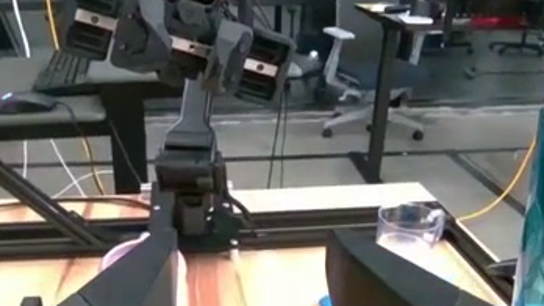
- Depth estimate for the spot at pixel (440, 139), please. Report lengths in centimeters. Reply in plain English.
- Relative to the camera, the spot at pixel (440, 139) sits at a depth of 393.8 cm.
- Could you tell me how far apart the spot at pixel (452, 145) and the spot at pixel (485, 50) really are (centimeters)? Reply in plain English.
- The 3D distance between the spot at pixel (452, 145) and the spot at pixel (485, 50) comes to 93.7 cm.
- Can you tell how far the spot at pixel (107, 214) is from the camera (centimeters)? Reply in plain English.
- Seen from the camera, the spot at pixel (107, 214) lies at a depth of 78.2 cm.
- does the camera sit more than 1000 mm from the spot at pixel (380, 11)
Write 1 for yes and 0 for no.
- 1
